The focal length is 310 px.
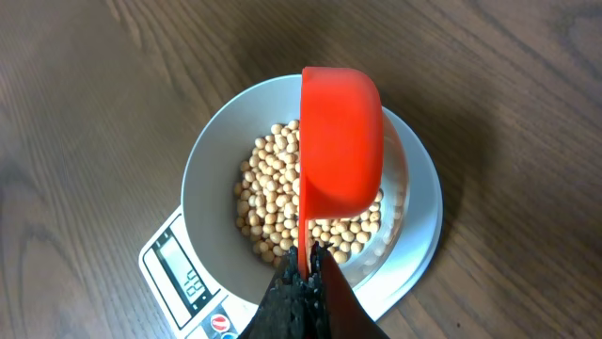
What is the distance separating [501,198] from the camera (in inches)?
7.70

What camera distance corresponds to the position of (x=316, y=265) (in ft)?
0.267

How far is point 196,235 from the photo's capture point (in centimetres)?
16.2

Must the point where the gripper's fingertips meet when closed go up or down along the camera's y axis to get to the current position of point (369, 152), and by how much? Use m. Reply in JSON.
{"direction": "up", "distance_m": 0.040}

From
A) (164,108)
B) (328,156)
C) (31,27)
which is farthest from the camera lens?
(31,27)

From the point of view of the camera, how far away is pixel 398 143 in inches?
5.53

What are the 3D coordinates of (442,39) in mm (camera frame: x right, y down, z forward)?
(112, -100, 235)

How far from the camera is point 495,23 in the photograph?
0.226m

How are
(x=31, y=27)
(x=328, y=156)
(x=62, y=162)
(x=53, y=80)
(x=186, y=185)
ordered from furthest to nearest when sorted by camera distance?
(x=31, y=27)
(x=53, y=80)
(x=62, y=162)
(x=186, y=185)
(x=328, y=156)

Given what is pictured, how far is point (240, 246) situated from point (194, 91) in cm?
17.6

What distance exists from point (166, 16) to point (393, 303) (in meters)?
0.356

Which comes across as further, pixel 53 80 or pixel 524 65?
pixel 53 80

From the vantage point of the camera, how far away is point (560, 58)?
0.207m

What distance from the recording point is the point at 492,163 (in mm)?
202

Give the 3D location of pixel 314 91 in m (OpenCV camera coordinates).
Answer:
(0.005, -0.025, 0.101)

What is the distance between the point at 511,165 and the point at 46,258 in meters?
0.409

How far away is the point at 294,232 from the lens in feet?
0.593

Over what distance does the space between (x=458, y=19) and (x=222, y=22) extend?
8.54 inches

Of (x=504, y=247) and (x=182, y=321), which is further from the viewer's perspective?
(x=182, y=321)

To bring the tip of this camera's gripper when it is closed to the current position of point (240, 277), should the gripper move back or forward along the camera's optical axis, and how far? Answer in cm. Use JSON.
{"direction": "forward", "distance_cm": 6.7}

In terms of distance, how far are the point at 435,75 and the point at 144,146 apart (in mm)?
266

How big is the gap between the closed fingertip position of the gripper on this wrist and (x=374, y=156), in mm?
46

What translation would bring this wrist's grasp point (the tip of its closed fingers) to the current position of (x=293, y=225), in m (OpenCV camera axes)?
(-0.002, -0.001, 0.088)

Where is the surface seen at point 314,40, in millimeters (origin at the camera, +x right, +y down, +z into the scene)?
(15, -113, 270)

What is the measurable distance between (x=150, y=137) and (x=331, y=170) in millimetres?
256

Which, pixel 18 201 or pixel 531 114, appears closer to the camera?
pixel 531 114

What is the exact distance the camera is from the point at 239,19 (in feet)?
0.992
